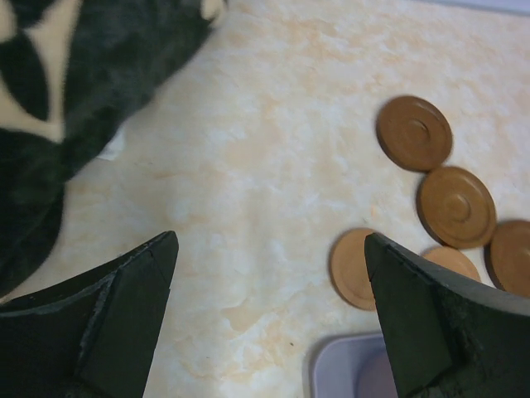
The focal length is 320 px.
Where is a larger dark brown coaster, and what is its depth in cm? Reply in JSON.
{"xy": [415, 137], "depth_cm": 42.5}
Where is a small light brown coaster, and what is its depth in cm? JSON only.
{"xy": [349, 271], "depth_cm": 35.2}
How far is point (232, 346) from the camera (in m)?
0.31
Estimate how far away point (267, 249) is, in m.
0.35
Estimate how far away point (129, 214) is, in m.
0.33
